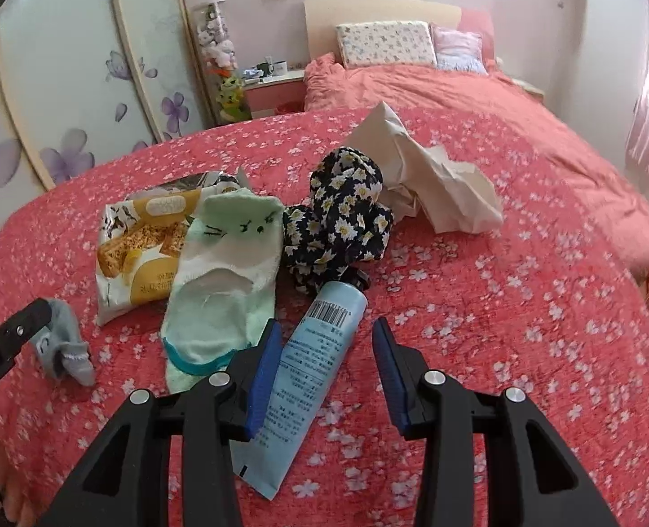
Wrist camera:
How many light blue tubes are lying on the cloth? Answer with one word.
One
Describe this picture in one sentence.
A black gripper is held over a few small items on a red flowered cloth in a bedroom, with a pink bed and a wardrobe behind.
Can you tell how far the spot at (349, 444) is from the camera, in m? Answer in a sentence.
Measured from the camera, the spot at (349, 444) is 0.101m away.
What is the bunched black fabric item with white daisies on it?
A hair scrunchie
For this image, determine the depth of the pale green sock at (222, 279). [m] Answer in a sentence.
The camera sees the pale green sock at (222, 279) at a depth of 0.140m.
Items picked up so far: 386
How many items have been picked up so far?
386 items
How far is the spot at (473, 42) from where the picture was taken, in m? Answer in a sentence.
The distance between the lens and the spot at (473, 42) is 1.334m.
